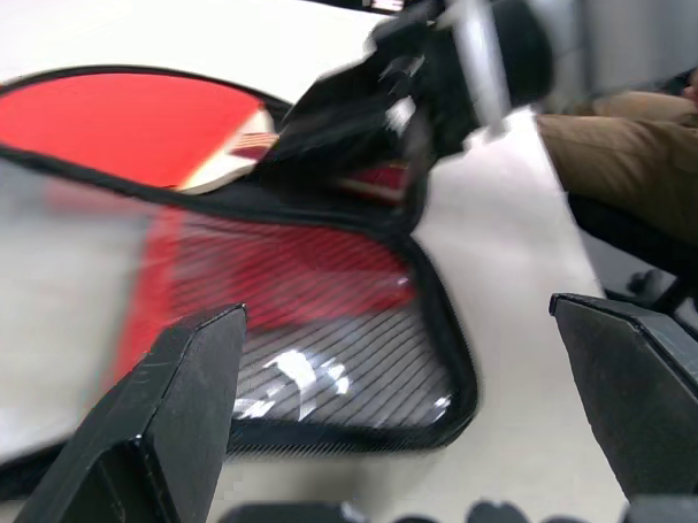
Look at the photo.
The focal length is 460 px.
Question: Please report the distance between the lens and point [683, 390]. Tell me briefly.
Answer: Roughly 2.5 in.

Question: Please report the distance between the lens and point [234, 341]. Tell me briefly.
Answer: Roughly 3.7 in.

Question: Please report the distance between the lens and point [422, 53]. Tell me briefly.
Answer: Roughly 6.6 in.

